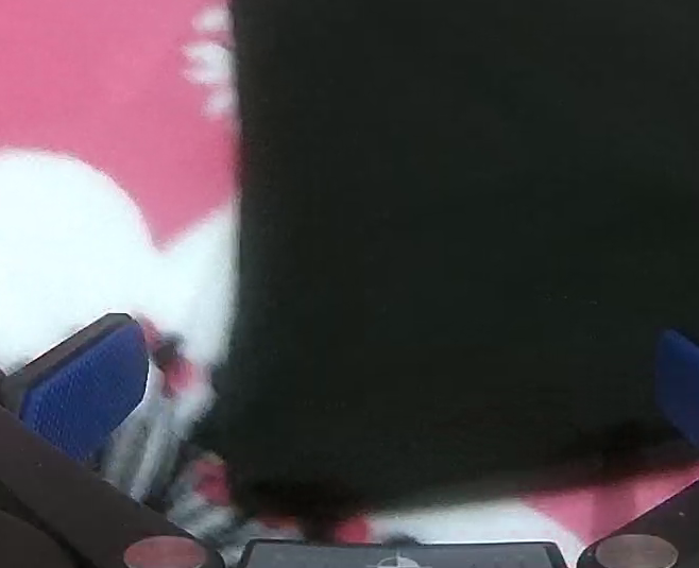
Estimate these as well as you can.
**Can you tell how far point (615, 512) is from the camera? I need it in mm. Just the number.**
163

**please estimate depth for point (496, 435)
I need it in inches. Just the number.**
6.6

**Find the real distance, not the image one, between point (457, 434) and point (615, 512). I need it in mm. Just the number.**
39

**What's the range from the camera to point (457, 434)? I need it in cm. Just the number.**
16.8

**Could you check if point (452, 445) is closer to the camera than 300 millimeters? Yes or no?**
yes

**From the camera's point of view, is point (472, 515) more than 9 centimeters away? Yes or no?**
yes

